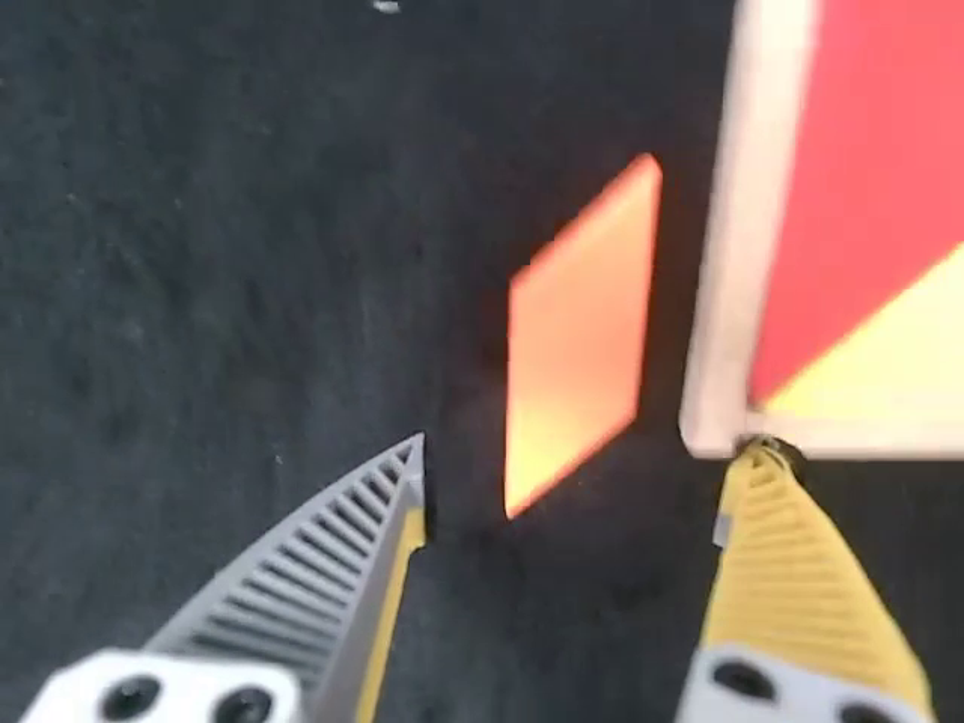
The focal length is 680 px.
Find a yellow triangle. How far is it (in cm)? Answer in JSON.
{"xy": [898, 368], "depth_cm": 13.5}
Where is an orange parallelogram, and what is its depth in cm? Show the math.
Pixel: (580, 297)
Opposite edges: (509, 329), (644, 343)
Apparent span = √((644 − 509)² + (343 − 329)²) = 136 px
Physical span ≈ 2.7 cm
Distance = focal length × physical span / apparent span = 680 × 2.7 / 136 = 13.5 cm
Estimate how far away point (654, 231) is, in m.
0.126
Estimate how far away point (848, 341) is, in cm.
13.3
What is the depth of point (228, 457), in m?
0.144
